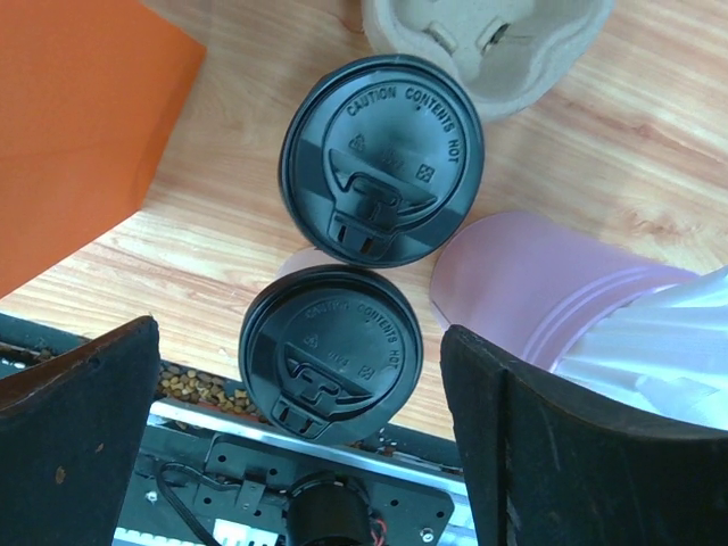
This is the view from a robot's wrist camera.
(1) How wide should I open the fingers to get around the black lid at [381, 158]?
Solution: around 83 mm
